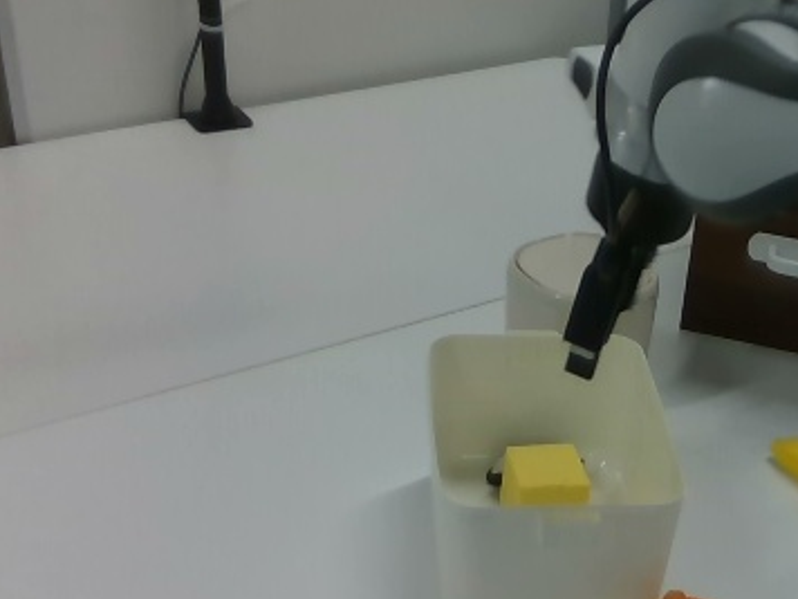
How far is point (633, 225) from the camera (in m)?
0.884
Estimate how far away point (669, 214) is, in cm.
88.0
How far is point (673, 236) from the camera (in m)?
0.897
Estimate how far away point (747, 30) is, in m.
0.707
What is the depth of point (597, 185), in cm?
88.9
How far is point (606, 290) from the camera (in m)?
0.883
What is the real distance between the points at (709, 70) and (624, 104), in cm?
14.8
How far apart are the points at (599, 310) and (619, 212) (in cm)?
6.5
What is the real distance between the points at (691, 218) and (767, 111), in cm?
22.6
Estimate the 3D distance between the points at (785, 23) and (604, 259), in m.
0.232
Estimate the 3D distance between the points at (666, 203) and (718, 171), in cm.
17.1
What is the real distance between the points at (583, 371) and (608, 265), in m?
0.087
